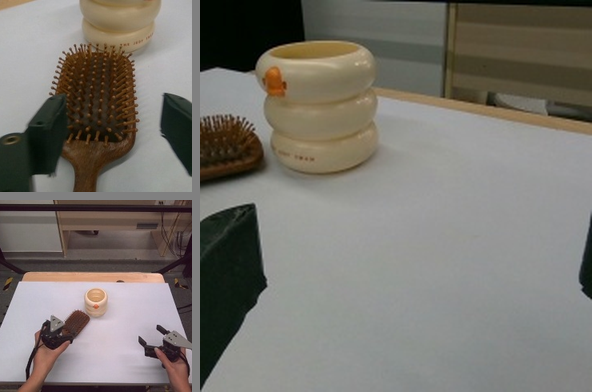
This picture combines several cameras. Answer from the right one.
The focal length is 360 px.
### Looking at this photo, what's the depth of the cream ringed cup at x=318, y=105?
Roughly 29.0 cm.

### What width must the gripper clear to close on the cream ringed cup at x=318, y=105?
Probably around 9.6 cm.

